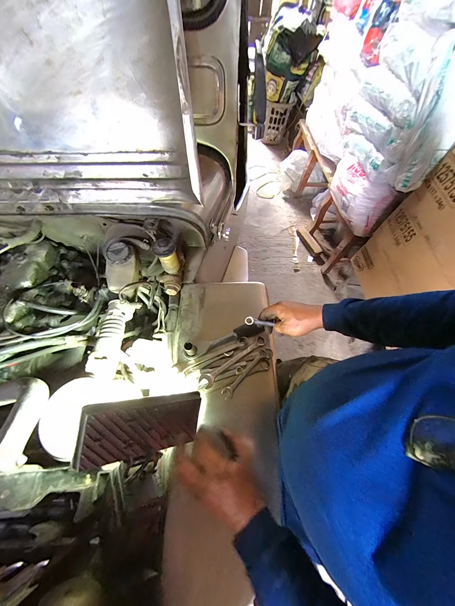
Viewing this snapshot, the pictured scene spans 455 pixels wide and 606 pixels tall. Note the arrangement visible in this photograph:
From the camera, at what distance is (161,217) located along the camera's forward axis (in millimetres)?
616

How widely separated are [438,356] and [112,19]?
2.440 feet

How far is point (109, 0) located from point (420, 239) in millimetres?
1138

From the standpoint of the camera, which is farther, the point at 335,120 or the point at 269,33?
the point at 269,33

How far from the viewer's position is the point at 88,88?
473 millimetres

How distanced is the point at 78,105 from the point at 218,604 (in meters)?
1.405

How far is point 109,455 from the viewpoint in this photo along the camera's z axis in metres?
0.376

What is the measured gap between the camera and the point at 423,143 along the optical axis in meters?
0.857

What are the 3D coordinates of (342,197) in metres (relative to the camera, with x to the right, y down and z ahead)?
(0.632, -0.578, 1.248)

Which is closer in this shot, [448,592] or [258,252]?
[448,592]

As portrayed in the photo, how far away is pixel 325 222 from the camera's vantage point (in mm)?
1793

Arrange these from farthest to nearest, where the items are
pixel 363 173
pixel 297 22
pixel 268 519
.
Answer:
pixel 297 22, pixel 363 173, pixel 268 519

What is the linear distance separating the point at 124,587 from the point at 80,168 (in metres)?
0.880

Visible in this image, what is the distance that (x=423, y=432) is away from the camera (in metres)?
0.192

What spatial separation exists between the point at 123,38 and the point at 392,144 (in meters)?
1.065

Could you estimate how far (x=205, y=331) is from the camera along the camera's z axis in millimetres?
626

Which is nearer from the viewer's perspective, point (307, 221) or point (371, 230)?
point (371, 230)

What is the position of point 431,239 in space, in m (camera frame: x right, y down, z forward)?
(0.777, -0.241, 0.864)

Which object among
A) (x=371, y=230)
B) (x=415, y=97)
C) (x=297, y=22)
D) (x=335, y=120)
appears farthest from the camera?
(x=297, y=22)

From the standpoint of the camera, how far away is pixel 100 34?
0.433 meters

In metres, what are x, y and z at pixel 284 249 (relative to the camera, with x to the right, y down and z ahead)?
(0.442, -0.422, 1.778)

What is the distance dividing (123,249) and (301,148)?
196.3cm

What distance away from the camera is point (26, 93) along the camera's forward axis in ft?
1.554
